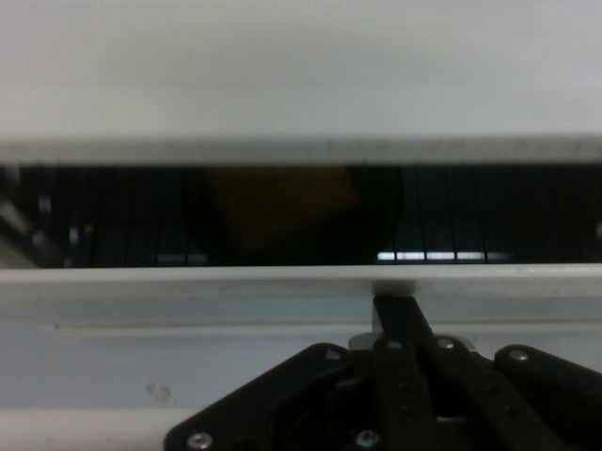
Estimate the true distance between the spot at pixel (381,53) and the spot at pixel (57,18). Answer in a sentence. The distance from the spot at pixel (381,53) to the spot at pixel (57,18) is 10.8 centimetres.
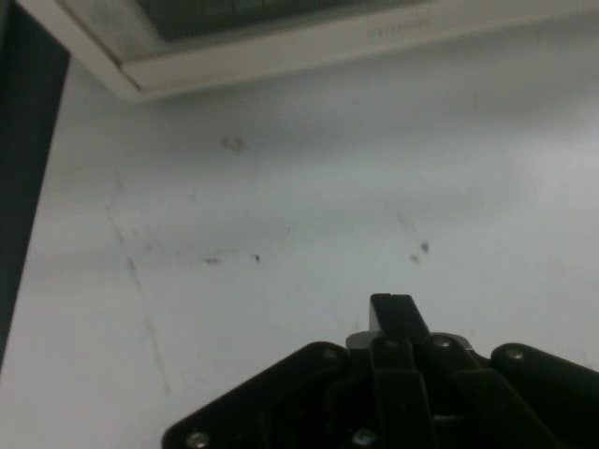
Estimate the true distance between the spot at pixel (13,407) and the spot at pixel (519,143). Answer in a sentence. The distance from the spot at pixel (13,407) to the spot at pixel (519,143) is 44.5 centimetres.
